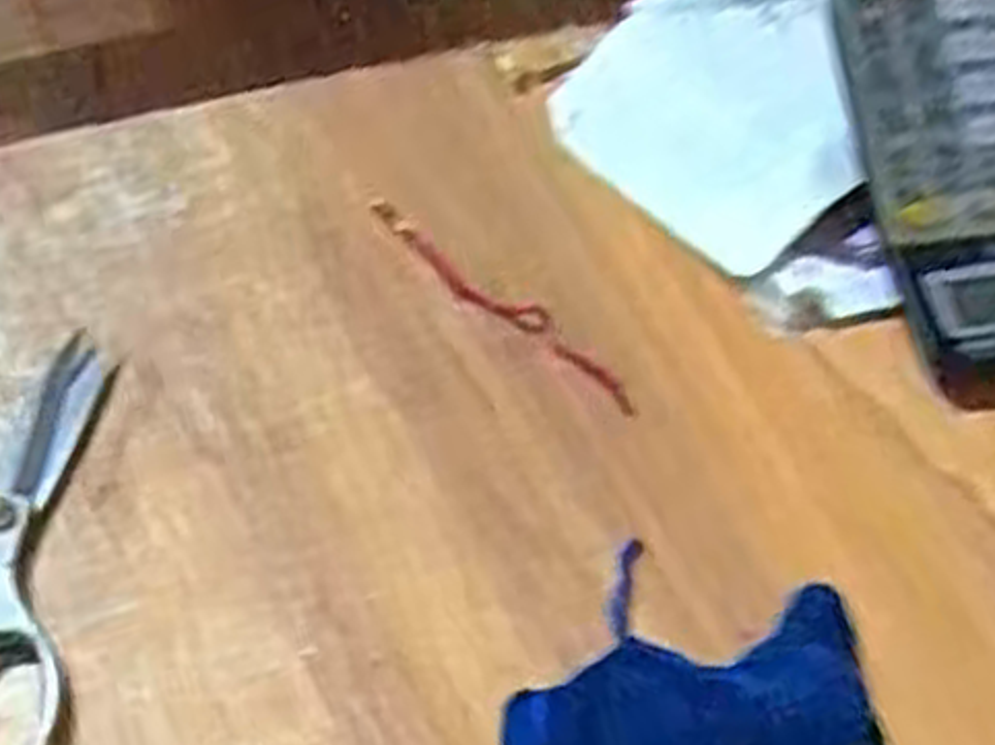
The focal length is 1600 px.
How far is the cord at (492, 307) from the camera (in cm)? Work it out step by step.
Edge pixels: (370, 213), (626, 390)
Actual span ≈ 13.2 cm
Span in the image = √((626 - 370)² + (390 - 213)²) = 311 px
Depth = focal length · actual span / span in the image = 1600 · 13.2 / 311 = 67.9 cm
